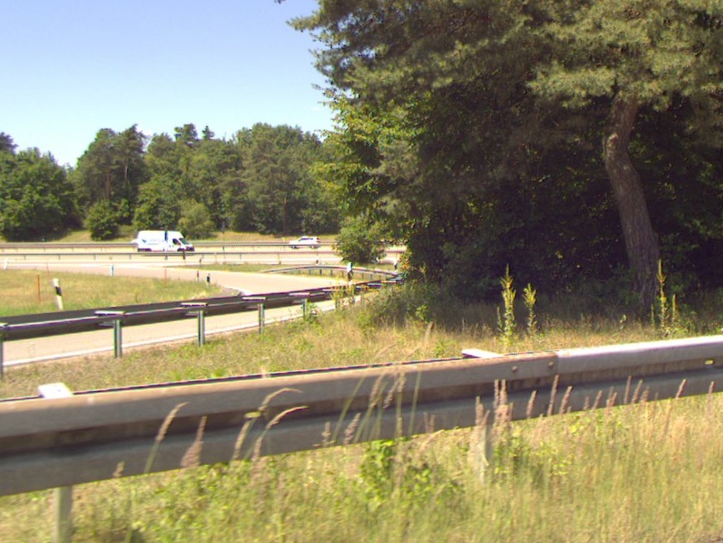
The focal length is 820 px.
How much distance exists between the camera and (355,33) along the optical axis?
12127mm

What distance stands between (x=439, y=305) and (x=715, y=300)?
13.5ft

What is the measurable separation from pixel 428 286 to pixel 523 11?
189 inches

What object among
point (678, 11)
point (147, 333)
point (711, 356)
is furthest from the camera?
point (147, 333)

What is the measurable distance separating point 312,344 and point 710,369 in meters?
5.80

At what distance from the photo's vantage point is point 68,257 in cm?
8004

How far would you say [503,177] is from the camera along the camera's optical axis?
44.8 feet

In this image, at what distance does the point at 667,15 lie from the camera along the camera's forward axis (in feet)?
30.3

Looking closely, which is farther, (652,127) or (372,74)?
(652,127)

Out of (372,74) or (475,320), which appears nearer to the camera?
(372,74)

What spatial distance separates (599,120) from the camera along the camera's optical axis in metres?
13.2

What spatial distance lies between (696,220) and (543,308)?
2.99 m

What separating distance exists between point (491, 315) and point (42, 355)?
6518 millimetres

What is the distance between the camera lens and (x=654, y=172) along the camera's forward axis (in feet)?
49.1

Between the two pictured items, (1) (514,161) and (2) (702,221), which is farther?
(2) (702,221)

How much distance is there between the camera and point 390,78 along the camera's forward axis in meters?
9.80

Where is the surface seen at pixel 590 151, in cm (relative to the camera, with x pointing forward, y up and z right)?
(1275, 185, 369)

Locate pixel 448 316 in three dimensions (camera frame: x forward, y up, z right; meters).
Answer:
(12.10, -0.63, 1.32)

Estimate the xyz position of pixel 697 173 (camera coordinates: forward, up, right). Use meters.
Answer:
(12.57, 1.48, 5.35)

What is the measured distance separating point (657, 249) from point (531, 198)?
2666 millimetres

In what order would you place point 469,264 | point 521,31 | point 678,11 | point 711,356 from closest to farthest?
1. point 711,356
2. point 678,11
3. point 521,31
4. point 469,264

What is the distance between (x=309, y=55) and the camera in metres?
13.2

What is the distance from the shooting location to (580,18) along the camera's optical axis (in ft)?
32.7
